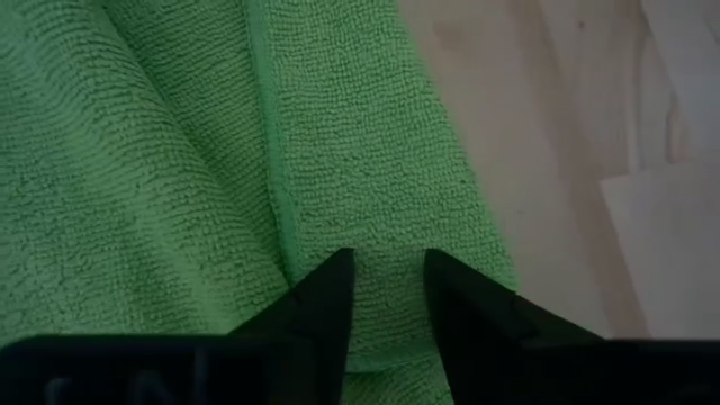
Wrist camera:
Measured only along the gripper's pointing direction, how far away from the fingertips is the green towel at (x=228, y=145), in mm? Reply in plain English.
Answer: The forward distance from the fingertips along the approach axis to the green towel is 20 mm.
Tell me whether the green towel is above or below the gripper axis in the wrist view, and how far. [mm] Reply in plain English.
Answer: Seen from the wrist camera, the green towel sits off the gripper axis vertically, at 34 mm up.
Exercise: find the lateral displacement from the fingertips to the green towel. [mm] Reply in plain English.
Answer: The horizontal offset in the image from the tool tip to the green towel is 53 mm to the left.
